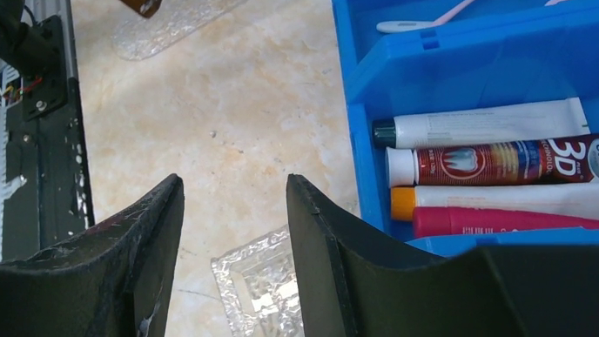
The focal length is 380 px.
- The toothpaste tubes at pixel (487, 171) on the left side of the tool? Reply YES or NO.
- NO
